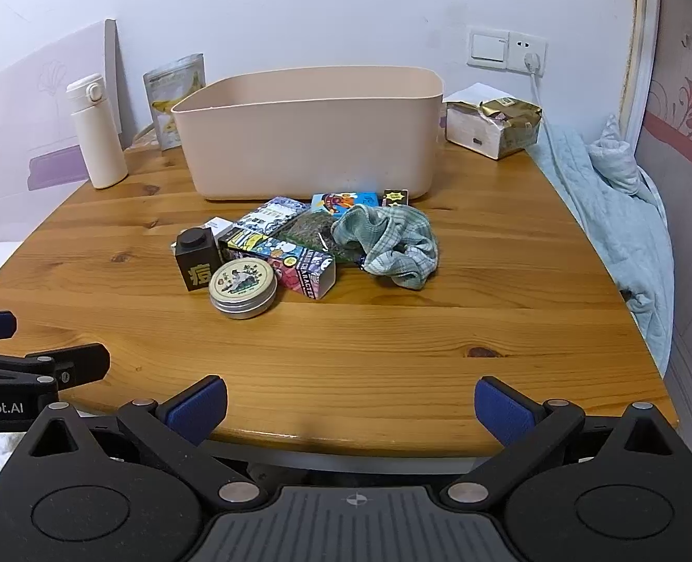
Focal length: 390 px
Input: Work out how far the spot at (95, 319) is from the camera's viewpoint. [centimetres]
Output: 30
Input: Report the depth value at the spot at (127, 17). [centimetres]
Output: 64
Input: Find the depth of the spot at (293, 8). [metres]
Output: 0.65
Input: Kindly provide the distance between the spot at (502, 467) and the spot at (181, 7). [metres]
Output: 0.95
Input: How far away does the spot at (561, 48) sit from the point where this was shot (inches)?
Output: 25
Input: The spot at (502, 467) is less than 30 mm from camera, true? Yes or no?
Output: no
